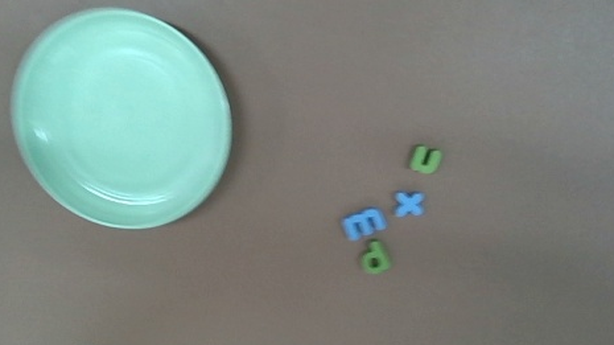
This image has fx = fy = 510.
[request] The round pale green plate less wide than 8.7 cm? (Y/N)
[reply] N.
[request] What depth would a depth sensor at the camera report for the round pale green plate in cm?
[reply] 49
